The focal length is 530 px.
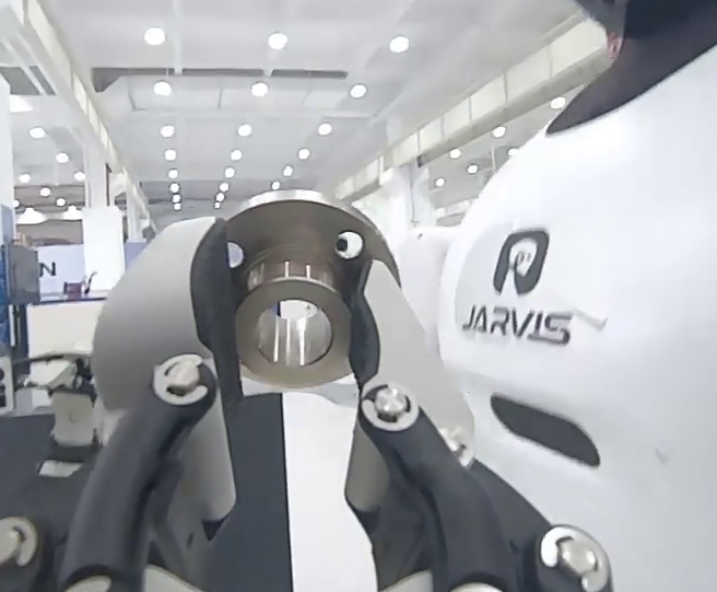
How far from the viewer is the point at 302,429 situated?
13.088 feet

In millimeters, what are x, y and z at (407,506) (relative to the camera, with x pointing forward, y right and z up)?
(84, 7, -33)

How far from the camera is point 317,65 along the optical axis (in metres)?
7.092

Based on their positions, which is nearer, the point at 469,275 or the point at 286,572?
the point at 469,275

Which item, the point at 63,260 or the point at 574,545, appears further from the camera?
the point at 63,260

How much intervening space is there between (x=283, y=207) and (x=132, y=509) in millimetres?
79

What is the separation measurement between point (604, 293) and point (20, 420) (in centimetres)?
121.4

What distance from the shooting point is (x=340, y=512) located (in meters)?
2.630

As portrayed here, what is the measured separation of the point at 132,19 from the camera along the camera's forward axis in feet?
18.743

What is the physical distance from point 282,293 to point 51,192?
821.7 cm

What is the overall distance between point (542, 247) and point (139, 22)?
6984 millimetres

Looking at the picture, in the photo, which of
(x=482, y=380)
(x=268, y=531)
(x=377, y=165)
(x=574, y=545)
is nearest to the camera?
(x=574, y=545)

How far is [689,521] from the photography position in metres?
0.189

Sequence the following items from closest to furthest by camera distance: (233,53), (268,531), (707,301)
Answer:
(707,301) < (268,531) < (233,53)

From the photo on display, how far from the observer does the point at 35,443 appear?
41.89 inches

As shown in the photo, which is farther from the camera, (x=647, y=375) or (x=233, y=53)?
(x=233, y=53)

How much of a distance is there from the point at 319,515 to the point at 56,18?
620.5cm

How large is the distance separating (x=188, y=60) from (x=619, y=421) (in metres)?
7.572

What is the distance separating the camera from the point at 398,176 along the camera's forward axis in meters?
8.027

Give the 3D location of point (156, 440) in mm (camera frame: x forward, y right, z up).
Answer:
(79, -31, -23)

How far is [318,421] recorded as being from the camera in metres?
4.147

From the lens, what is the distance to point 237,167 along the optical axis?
7.731m

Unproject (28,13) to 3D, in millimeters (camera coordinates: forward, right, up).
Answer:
(4857, -3419, 2957)
